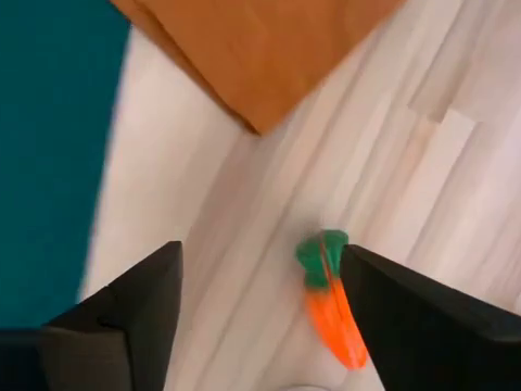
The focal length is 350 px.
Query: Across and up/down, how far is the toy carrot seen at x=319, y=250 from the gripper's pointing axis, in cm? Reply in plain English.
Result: You'd move 5 cm right and 5 cm down.
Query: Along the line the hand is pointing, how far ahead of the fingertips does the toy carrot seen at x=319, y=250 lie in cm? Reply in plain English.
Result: Looks like 9 cm.
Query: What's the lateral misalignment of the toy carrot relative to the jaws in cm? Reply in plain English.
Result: Roughly 5 cm right.
